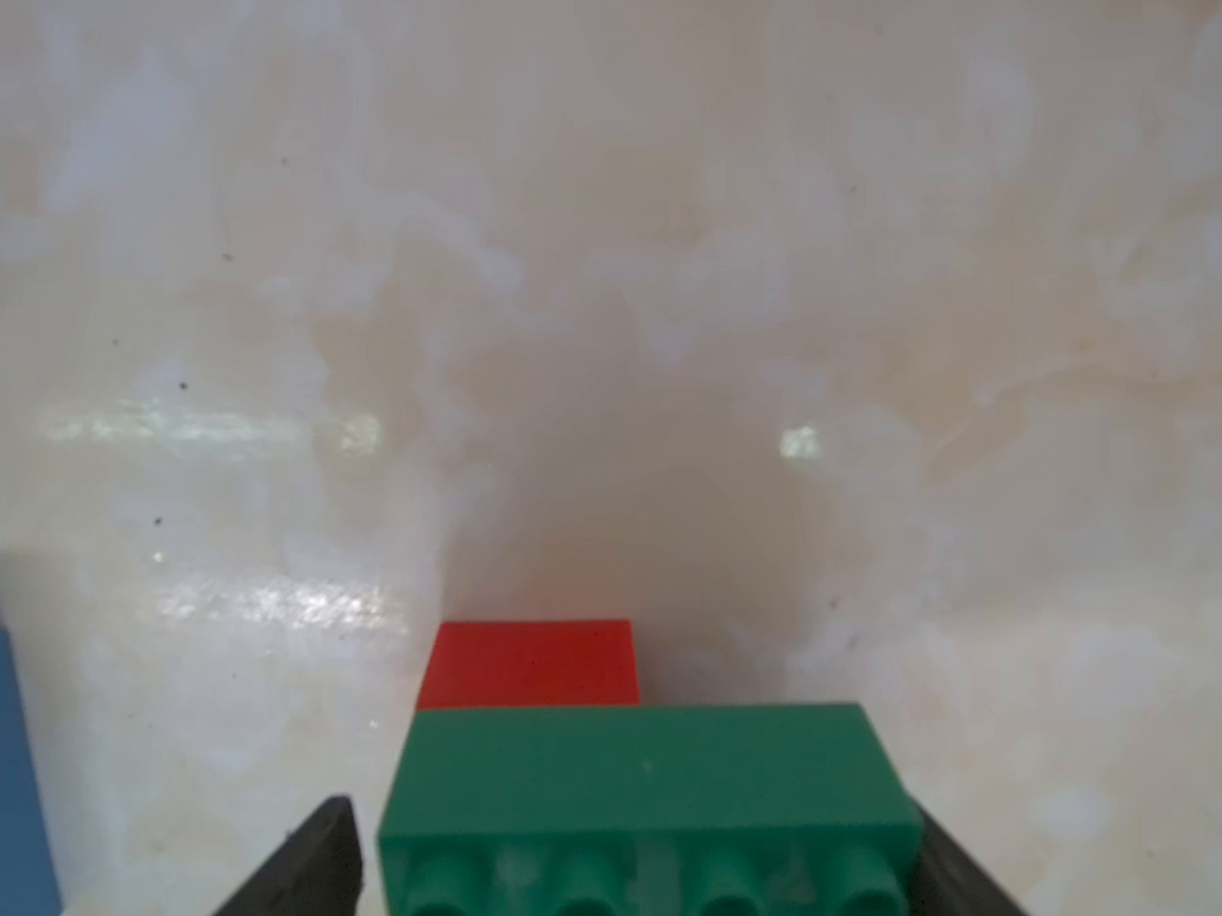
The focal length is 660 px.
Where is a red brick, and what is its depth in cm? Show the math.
Location: (530, 662)
Edge pixels: (428, 666), (635, 660)
Span in the image = √((635 − 428)² + (666 − 660)²) = 207 px
Actual span ≈ 3.2 cm
Depth = focal length × actual span ÷ span in the image = 660 × 3.2 ÷ 207 = 10.2 cm
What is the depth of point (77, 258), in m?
0.09
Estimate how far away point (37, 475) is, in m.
0.10
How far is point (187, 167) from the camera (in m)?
0.09
